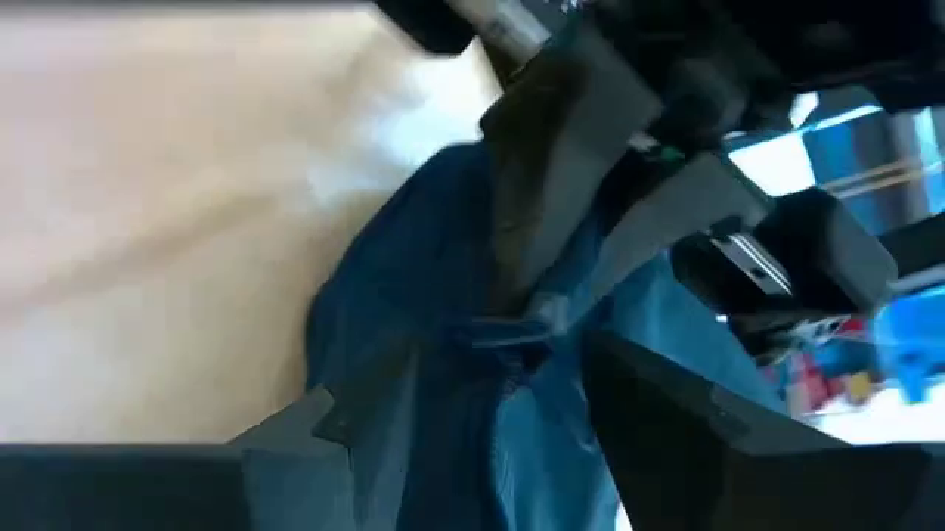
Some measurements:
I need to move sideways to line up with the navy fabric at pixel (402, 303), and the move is 3 centimetres left.
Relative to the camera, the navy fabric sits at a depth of 16 centimetres.
